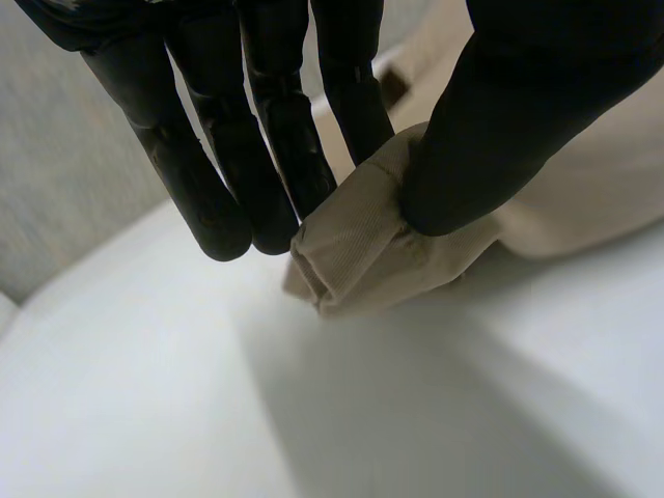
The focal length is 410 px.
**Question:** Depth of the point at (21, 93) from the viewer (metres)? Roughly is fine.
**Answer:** 0.51 m

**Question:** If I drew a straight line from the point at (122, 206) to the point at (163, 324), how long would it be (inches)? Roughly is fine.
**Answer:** 13 in

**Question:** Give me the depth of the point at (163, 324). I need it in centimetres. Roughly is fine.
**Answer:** 36 cm

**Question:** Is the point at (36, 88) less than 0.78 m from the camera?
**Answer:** yes

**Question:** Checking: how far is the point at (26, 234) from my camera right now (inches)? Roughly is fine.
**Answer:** 22 in

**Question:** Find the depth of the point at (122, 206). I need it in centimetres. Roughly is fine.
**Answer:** 60 cm

